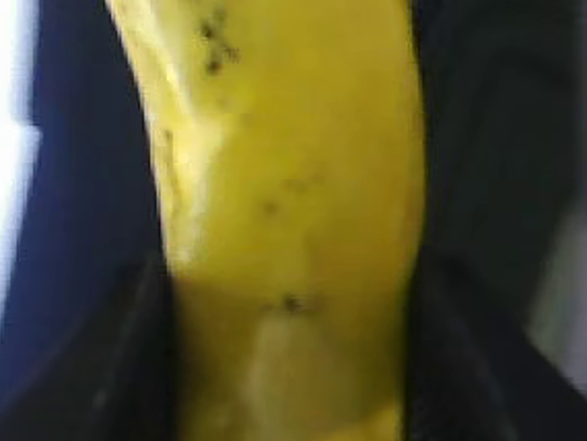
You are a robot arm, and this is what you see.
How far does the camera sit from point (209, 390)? approx. 113 mm
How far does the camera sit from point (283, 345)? approx. 110 mm
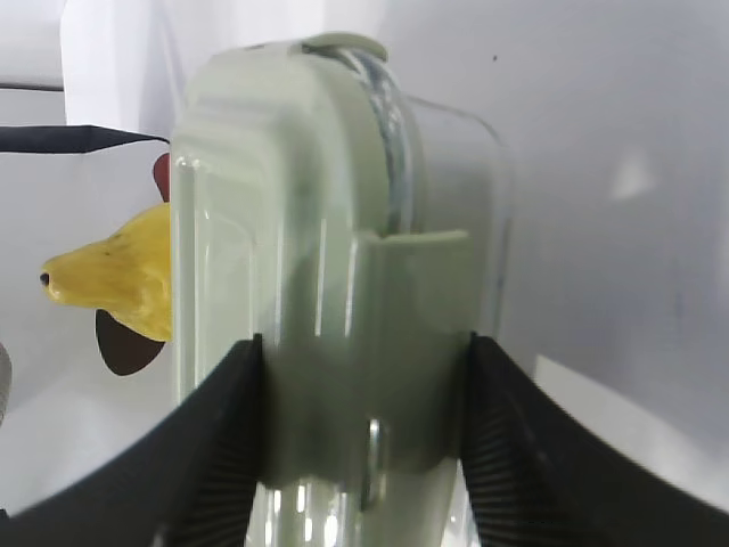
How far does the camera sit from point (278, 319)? approx. 105 mm
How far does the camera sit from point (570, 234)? approx. 126 mm
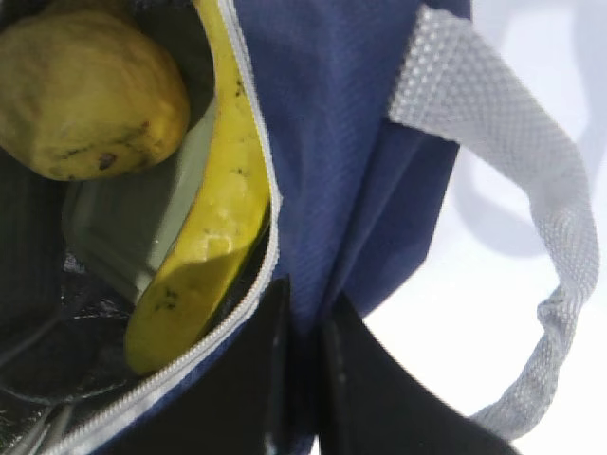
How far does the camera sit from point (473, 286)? approx. 240 mm
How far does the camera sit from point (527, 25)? approx. 219 mm
